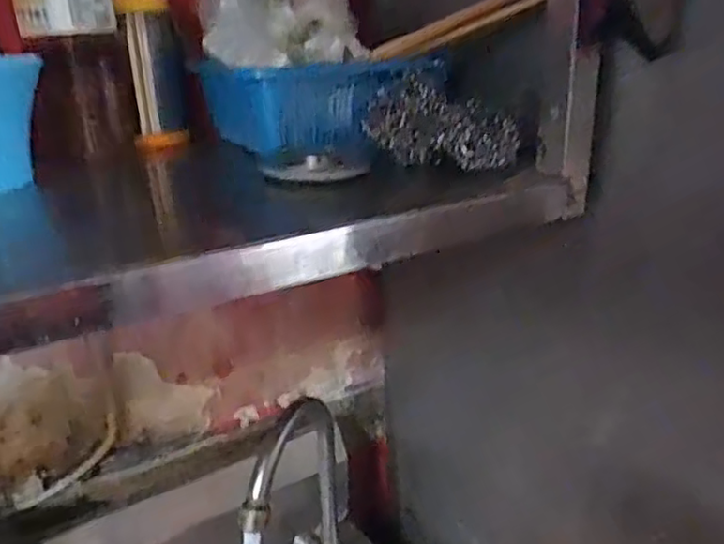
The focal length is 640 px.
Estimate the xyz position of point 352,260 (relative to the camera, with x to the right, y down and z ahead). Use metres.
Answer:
(-0.011, -0.013, 0.723)

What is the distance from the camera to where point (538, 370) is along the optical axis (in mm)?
542

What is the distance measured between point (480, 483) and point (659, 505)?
0.700 feet

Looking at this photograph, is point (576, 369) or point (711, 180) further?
point (576, 369)

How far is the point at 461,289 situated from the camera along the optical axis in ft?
2.013

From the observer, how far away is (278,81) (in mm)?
455

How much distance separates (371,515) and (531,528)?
1.031 feet

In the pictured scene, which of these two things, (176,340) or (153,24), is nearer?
(153,24)

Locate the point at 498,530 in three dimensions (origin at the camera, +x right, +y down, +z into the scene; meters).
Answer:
(0.136, 0.258, 0.638)

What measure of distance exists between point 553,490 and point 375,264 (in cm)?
29.6

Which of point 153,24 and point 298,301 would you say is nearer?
point 153,24

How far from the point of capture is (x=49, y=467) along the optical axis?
2.141 feet

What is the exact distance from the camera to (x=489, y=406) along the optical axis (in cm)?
61.4

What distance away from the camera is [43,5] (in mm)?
460

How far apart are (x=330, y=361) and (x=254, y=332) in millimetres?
111

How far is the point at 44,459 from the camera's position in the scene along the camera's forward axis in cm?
64.8

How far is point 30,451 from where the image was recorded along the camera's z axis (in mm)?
641

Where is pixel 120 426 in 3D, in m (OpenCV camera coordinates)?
(-0.257, 0.164, 0.678)

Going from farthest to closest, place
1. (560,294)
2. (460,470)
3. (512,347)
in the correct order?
(460,470) → (512,347) → (560,294)

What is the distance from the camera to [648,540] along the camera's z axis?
47.9 cm

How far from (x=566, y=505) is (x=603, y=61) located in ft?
1.180

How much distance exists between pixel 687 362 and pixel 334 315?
426 millimetres

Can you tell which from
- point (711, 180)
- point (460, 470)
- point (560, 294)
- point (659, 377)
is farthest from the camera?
point (460, 470)
